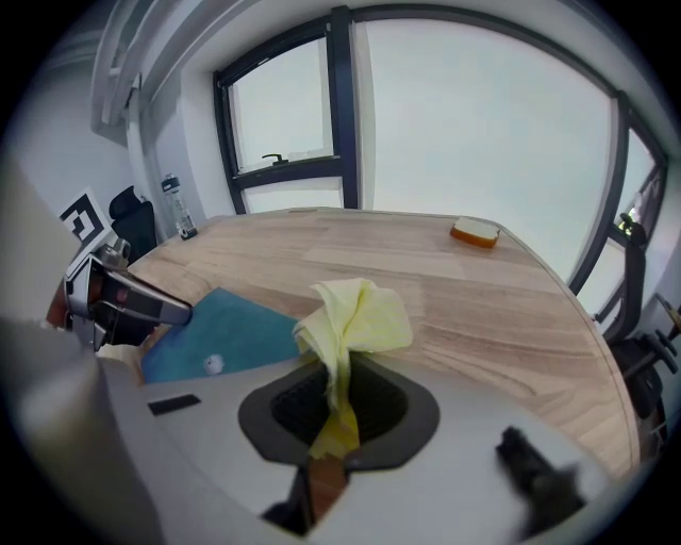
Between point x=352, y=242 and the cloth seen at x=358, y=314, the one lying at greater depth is point x=352, y=242.
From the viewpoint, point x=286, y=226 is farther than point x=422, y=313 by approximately 266 mm.
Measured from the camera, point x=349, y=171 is 706 mm away.
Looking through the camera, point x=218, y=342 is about 124 mm away.
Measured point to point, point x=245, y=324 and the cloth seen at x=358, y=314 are 118 mm apart.
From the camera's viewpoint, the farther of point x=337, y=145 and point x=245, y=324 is point x=337, y=145.
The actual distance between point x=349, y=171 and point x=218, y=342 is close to 820 mm.
